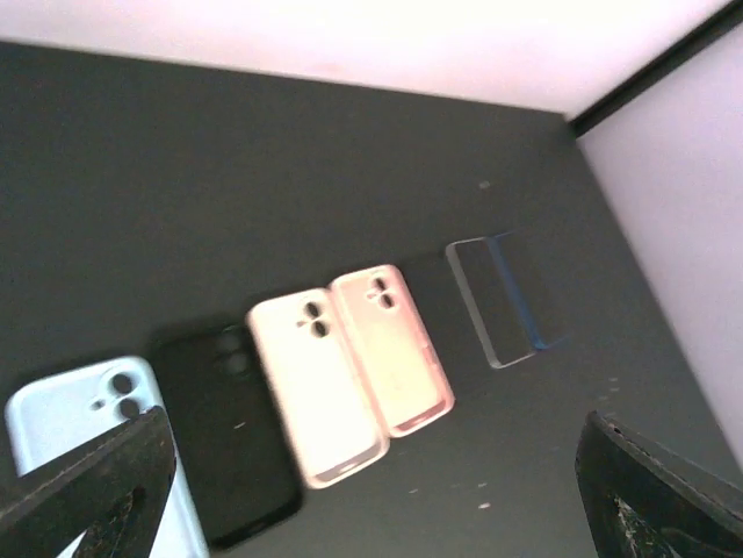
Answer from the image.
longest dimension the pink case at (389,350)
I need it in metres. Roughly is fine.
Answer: Around 0.15 m long.
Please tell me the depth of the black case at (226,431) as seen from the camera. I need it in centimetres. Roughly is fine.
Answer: Close to 32 cm.
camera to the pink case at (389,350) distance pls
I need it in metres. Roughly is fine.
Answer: Looks like 0.42 m.
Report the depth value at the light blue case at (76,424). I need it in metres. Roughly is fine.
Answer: It's 0.28 m away.
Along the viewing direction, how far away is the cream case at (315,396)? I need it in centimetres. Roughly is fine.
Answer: Estimated at 37 cm.
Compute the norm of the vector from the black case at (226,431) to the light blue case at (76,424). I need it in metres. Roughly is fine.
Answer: It comes to 0.09 m.
